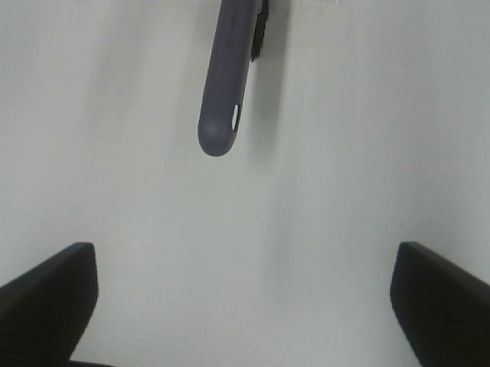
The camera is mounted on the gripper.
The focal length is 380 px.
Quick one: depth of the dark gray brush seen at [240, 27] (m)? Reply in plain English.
The dark gray brush seen at [240, 27] is at a depth of 0.288 metres.
